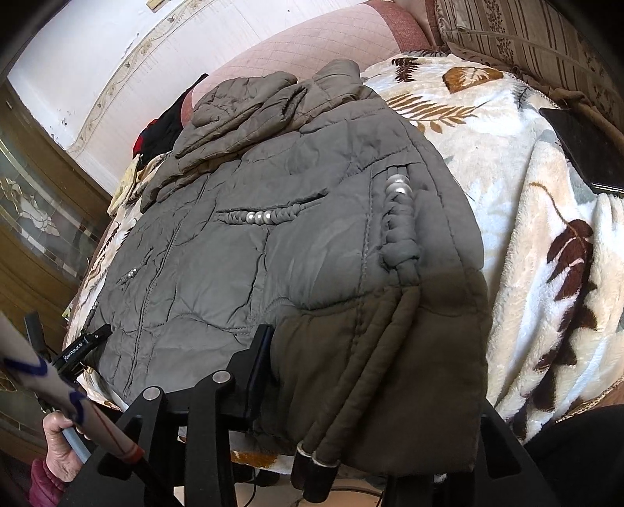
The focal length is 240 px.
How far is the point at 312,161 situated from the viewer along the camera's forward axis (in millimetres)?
191

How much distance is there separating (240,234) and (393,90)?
0.33 m

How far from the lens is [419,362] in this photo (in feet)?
0.20

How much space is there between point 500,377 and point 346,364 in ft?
0.25

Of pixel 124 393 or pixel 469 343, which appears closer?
pixel 469 343

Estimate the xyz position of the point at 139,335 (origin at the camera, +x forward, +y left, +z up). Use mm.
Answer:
(176, 157, -61)

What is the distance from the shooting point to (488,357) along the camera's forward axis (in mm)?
78

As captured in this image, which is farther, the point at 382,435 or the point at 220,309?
the point at 220,309

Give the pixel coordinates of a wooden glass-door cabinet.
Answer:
(35, 218)

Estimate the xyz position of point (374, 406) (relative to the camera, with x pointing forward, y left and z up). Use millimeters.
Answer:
(60, -19, -40)

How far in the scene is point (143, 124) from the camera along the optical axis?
0.80 meters

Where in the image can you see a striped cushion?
[526, 35]

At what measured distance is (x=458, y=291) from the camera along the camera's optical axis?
0.07 m

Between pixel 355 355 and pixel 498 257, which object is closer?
pixel 355 355

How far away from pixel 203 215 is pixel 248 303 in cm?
14.4

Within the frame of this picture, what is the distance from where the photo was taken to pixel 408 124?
0.478ft

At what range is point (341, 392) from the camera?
63mm

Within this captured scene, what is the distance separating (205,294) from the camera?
0.16 meters

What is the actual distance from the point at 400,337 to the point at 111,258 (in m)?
0.72
